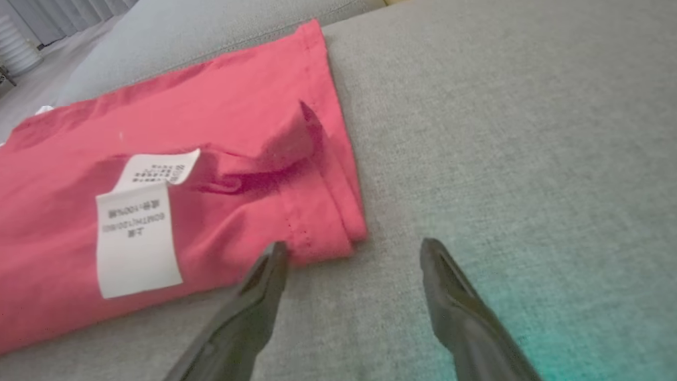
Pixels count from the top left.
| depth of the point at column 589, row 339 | 78 mm. |
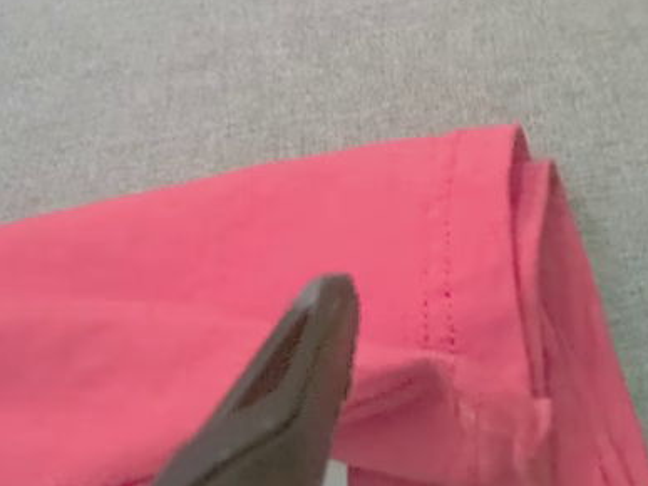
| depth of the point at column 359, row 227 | 172 mm. |
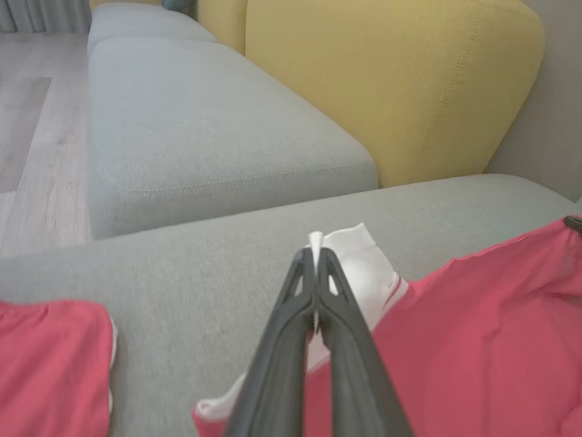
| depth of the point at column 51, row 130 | 1279 mm. |
